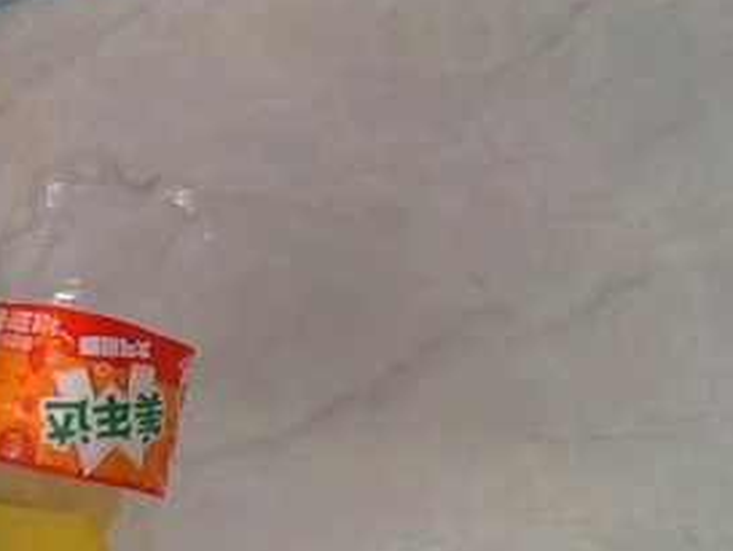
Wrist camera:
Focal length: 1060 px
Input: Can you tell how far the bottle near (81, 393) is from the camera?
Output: I'd estimate 249 millimeters.
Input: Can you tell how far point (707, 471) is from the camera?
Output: I'd estimate 384 millimeters.
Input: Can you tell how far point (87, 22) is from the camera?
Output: I'd estimate 748 millimeters.
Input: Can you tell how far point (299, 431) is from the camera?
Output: I'd estimate 485 millimeters.
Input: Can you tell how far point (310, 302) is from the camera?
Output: I'd estimate 515 millimeters.
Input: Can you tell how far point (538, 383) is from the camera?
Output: I'd estimate 432 millimeters.
